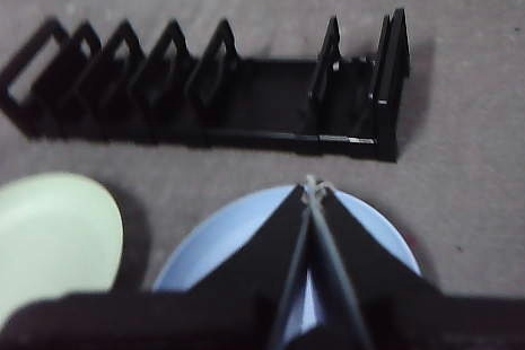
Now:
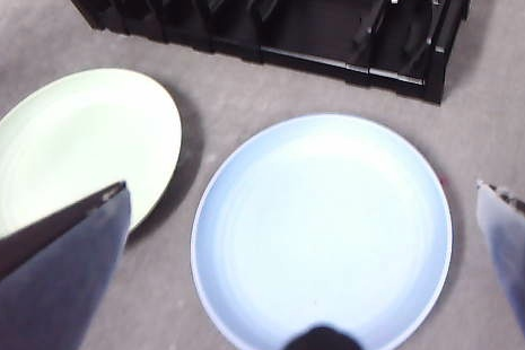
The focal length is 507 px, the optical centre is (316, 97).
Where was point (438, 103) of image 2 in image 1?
[394, 160]
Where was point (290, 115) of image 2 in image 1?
[243, 197]
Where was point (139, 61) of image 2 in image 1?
[78, 165]
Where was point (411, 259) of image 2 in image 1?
hidden
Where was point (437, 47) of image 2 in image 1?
[380, 101]
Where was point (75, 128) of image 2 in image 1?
[8, 248]
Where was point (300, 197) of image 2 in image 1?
hidden
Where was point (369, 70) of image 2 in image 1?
[319, 137]
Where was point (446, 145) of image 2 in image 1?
[408, 202]
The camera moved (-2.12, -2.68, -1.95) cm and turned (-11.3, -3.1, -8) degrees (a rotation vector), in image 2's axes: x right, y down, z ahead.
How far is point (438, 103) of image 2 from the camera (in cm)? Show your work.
Match in image 1: (394, 160)
Lens distortion: small
Corrected for the turn = (394, 160) rotated by (11.3, 3.1, 8) degrees = (419, 72)
Shift in y = 72 - 103 = -31 px
Pixels from centre = 72 - 97 = -25 px
Depth = (focal length * move down - pixels from centre * move ahead) / shift = (507 * (-2.68) - (-25) * (-1.95)) / (-31) = (-1358.76 - 48.75) / (-31) = -1407.51 / (-31) = 45.4 cm
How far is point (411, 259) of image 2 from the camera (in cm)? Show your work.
Match in image 1: hidden, so can't triangulate
Depth by eye ~ 39.0 cm
